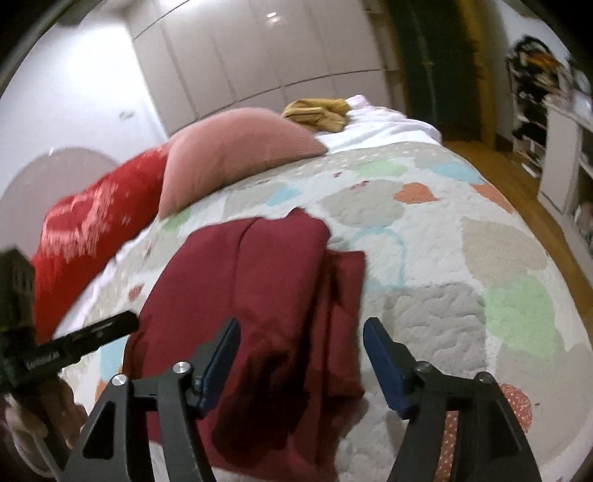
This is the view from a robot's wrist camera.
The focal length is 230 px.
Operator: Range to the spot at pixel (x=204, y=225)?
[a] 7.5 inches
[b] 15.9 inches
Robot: [b] 15.9 inches
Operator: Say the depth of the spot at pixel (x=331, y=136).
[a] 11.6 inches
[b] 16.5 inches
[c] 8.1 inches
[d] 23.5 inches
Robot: [d] 23.5 inches
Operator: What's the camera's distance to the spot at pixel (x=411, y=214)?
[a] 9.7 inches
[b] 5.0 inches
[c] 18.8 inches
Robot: [a] 9.7 inches
